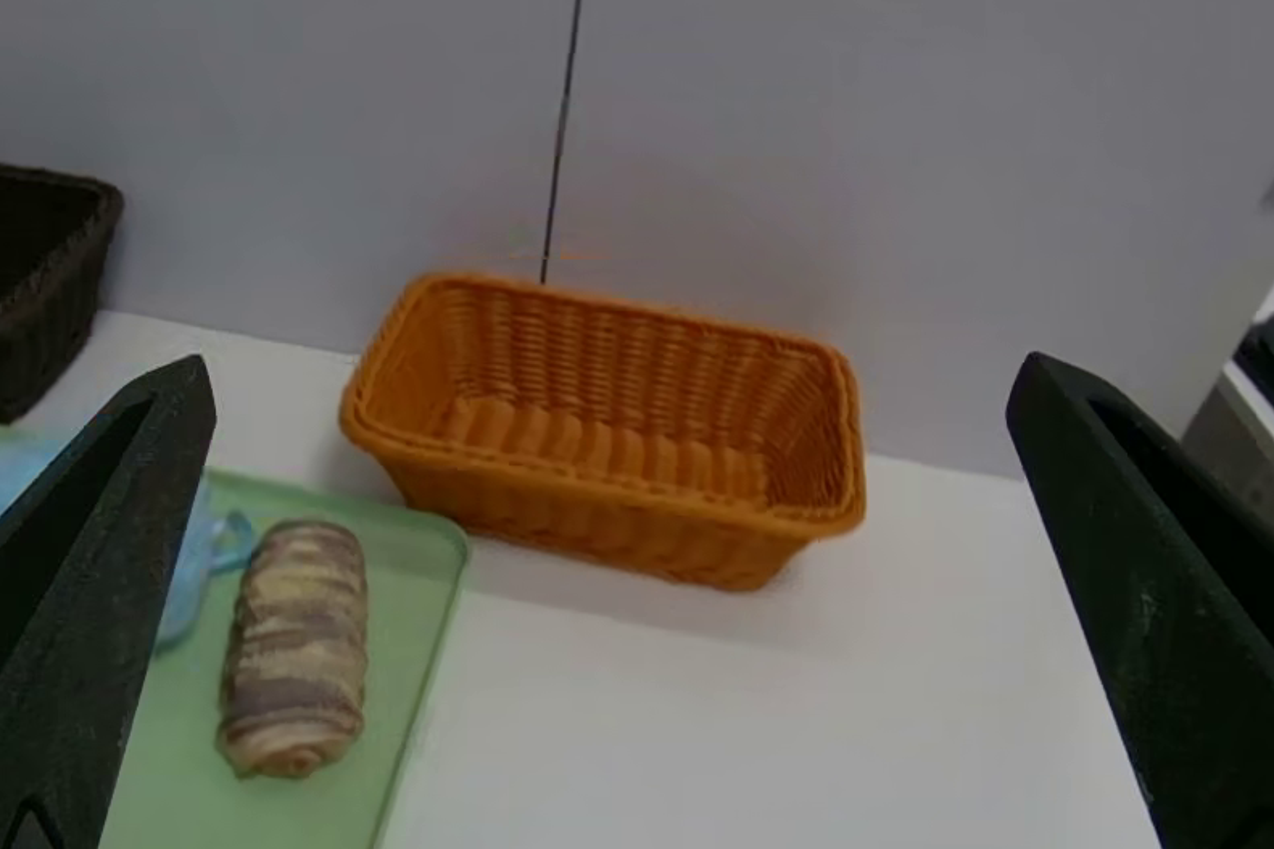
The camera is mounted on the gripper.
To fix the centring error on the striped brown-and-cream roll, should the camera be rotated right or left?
left
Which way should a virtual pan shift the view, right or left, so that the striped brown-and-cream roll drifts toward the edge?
right
